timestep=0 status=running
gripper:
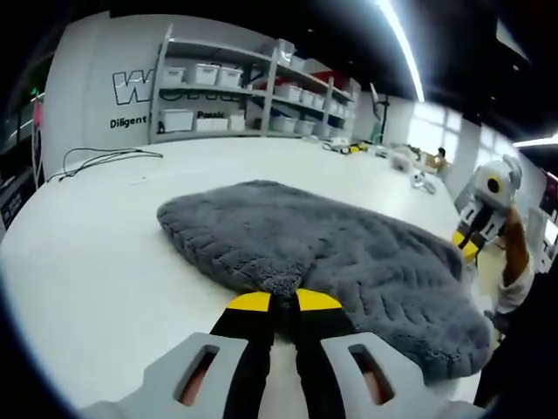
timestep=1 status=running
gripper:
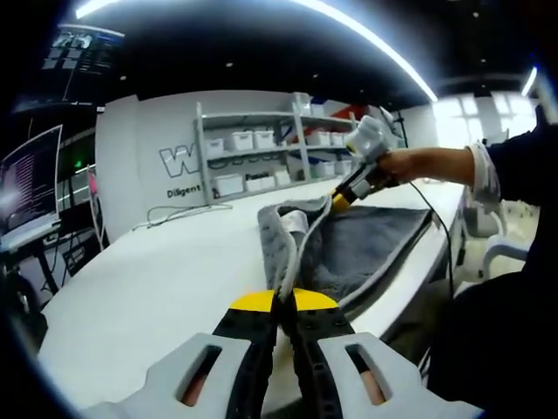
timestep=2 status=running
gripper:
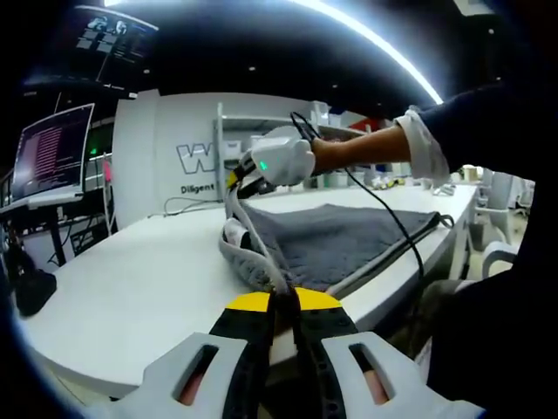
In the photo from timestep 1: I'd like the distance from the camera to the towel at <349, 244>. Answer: around 8.4 inches
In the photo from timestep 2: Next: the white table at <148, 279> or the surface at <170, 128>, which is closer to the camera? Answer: the white table at <148, 279>
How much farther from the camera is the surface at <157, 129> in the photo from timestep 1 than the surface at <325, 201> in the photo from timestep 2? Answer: 54.3 inches
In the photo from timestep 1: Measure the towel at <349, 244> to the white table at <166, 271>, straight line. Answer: around 10.7 inches
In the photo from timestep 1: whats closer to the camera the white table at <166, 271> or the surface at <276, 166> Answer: the white table at <166, 271>
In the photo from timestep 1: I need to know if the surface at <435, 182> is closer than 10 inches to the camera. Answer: no
